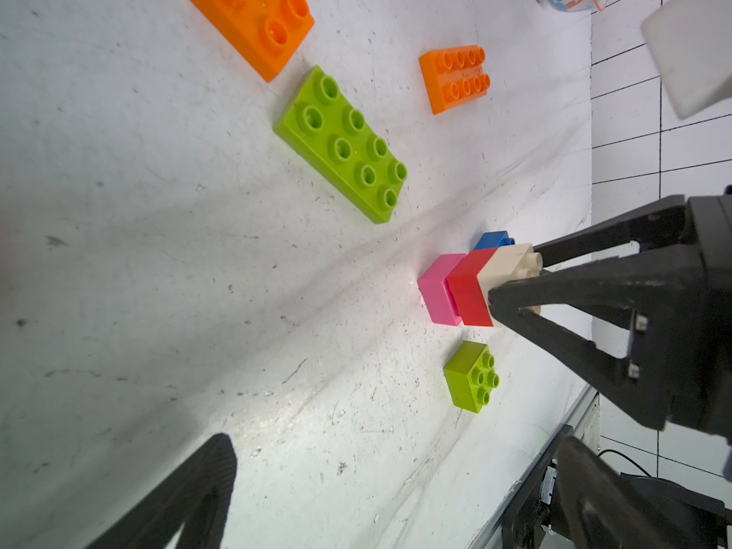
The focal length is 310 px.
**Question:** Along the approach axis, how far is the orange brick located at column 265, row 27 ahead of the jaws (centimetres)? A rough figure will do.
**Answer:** 7 centimetres along the approach axis.

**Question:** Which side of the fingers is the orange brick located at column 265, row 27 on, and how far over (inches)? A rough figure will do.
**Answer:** Roughly 2 inches to the left for the orange brick located at column 265, row 27.

